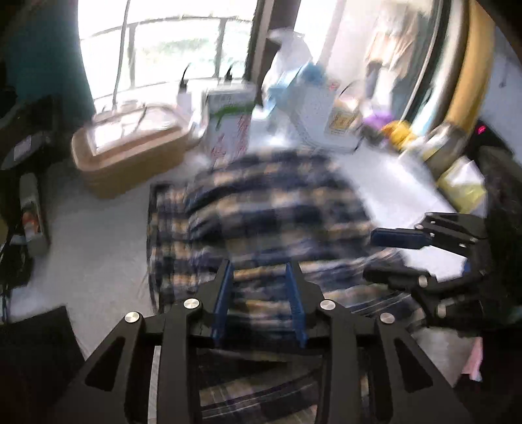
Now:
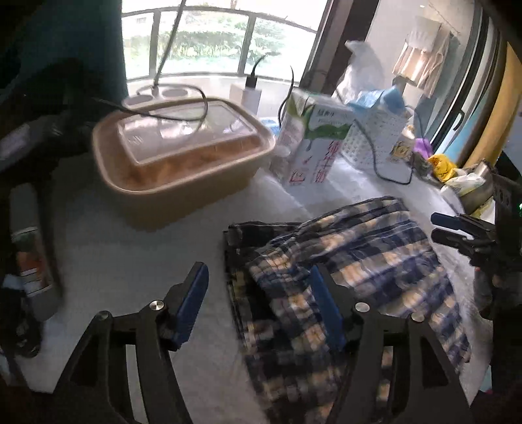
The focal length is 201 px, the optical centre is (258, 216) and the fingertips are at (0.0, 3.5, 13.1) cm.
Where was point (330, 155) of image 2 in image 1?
[243, 130]
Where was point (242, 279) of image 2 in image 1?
[154, 219]
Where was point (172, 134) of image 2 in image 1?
[119, 134]
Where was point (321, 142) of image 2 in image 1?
[228, 121]
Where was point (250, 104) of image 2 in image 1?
[183, 104]
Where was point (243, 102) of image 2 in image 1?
[178, 103]
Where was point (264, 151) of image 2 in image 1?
[179, 134]
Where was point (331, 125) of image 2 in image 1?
[232, 107]
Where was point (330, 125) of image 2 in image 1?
[231, 106]
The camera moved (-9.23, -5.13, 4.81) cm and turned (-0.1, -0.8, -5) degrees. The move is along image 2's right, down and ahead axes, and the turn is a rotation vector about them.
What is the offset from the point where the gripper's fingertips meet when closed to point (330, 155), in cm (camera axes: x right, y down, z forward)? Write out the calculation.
In image 1: (243, 130)
Lens distortion: too large to triangulate
Estimated depth ≈ 21.8 cm
Right of the camera ≈ 8.5 cm
Down from the camera ≈ -7.1 cm
Offset = (right, down, depth) - fingertips = (8.5, -7.1, 21.8) - (0.0, 3.5, 13.1) = (8.5, -10.6, 8.7) cm
Between the fingers? no
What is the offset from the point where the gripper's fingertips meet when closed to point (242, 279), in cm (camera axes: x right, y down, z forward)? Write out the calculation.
In image 1: (154, 219)
Lens distortion: too large to triangulate
Estimated depth ≈ 14.2 cm
Right of the camera ≈ -1.2 cm
Down from the camera ≈ 4.6 cm
Offset = (right, down, depth) - fingertips = (-1.2, 4.6, 14.2) - (0.0, 3.5, 13.1) = (-1.2, 1.1, 1.1) cm
Between the fingers? maybe
